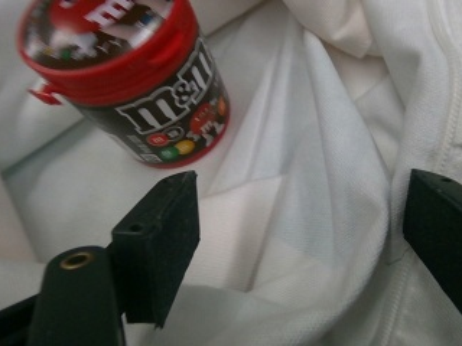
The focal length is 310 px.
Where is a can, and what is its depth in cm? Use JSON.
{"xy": [116, 52], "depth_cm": 10.3}
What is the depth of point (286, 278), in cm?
12.5
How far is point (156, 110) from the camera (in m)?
0.12
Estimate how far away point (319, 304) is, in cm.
9.3
